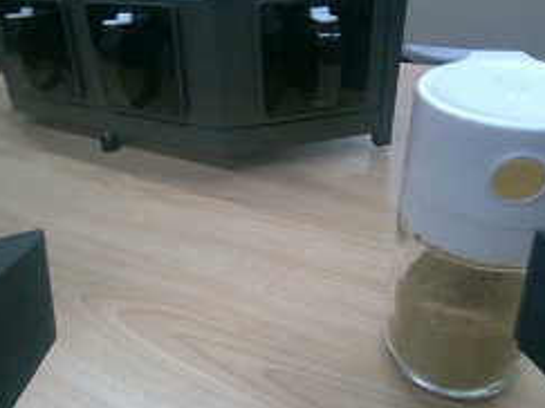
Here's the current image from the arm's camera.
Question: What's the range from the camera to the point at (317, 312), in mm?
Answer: It's roughly 260 millimeters from the lens.

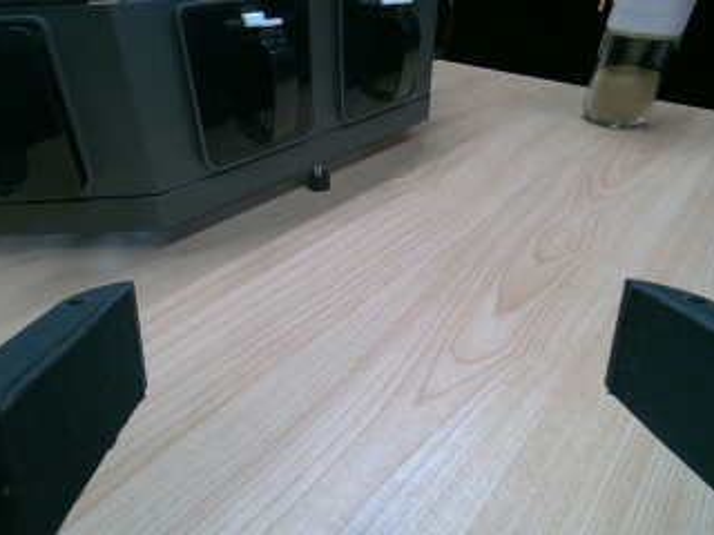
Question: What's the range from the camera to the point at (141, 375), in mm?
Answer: It's roughly 89 millimeters from the lens.

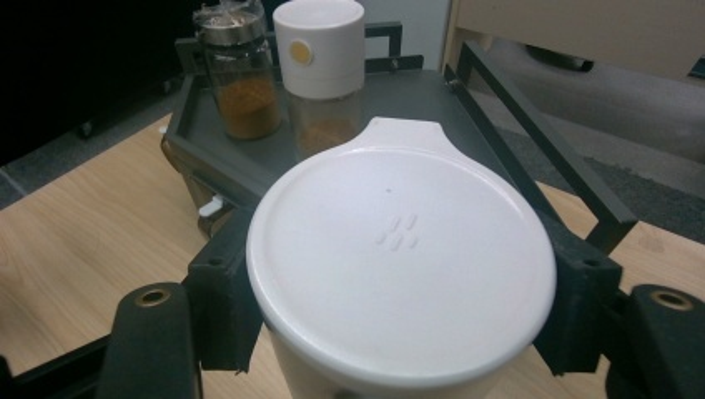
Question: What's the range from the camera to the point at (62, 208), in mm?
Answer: It's roughly 487 millimeters from the lens.

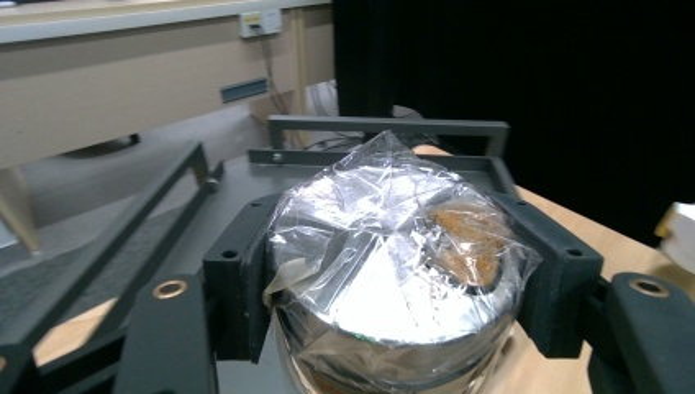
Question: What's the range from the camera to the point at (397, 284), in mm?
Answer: It's roughly 67 millimeters from the lens.

